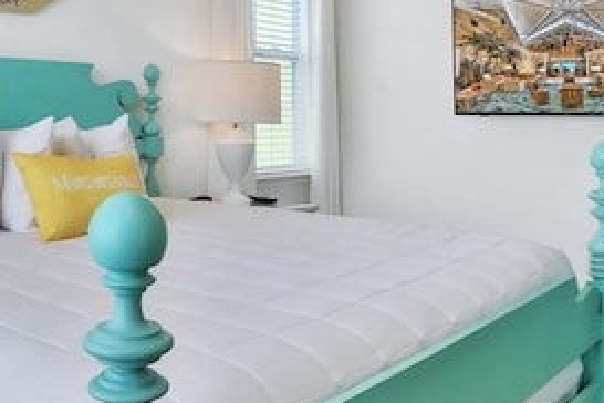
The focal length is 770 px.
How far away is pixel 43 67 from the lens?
319 cm

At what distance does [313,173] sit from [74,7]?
1.94m

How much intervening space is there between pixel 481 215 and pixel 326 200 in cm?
89

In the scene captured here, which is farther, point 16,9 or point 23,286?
point 16,9

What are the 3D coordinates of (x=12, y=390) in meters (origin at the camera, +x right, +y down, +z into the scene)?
(-0.46, 0.30, 1.20)

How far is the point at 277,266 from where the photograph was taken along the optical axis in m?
2.10

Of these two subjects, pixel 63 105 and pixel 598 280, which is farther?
pixel 63 105

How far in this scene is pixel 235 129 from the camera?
411cm

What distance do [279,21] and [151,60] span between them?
44.2 inches

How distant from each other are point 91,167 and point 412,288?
4.41 feet

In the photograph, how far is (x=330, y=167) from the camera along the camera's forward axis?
4.80 meters

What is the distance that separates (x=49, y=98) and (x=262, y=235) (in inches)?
50.5

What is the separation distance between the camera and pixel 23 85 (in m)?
3.11

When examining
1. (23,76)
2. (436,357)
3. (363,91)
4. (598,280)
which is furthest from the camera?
(363,91)

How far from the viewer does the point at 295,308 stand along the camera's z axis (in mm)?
1647

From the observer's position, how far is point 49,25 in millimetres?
3300

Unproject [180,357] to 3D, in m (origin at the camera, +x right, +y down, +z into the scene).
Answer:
(-0.21, 0.26, 1.30)

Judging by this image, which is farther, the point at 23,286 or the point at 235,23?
the point at 235,23

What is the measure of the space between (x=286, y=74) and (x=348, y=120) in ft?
1.70

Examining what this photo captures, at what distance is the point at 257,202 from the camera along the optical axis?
416 centimetres

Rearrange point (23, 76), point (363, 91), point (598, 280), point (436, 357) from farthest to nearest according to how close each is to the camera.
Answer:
point (363, 91) > point (23, 76) > point (598, 280) > point (436, 357)

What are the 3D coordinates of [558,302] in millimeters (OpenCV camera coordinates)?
(687, 263, 2268)

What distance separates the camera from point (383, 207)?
492 centimetres
